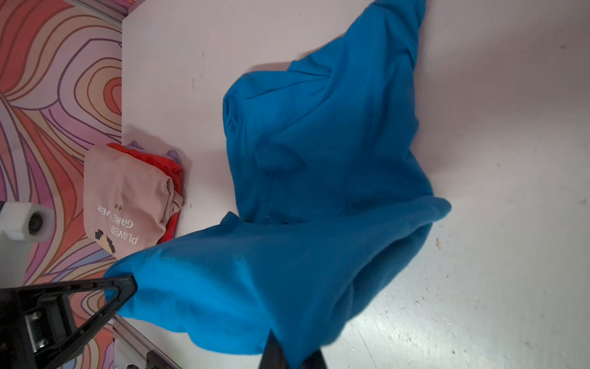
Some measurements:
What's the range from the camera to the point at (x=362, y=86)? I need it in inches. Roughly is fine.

10 in.

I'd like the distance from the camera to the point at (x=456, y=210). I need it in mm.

209 mm.

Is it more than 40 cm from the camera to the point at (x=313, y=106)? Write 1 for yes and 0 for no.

0

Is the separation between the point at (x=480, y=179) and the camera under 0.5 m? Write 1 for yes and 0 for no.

1

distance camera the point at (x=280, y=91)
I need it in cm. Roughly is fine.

30 cm.

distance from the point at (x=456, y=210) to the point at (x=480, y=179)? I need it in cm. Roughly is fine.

3 cm.

